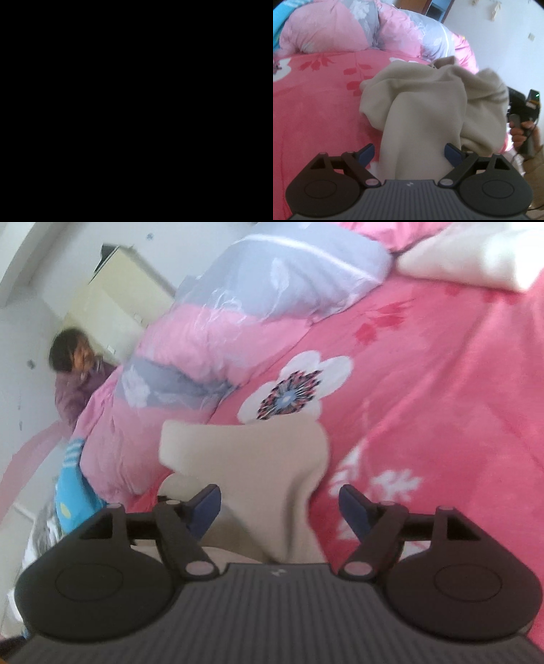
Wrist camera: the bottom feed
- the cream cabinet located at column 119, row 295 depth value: 69.4 inches
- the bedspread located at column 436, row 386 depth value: 8.7 inches
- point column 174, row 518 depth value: 3.3 inches
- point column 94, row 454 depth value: 23.7 inches
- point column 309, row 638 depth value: 1.6 inches
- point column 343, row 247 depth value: 15.2 inches
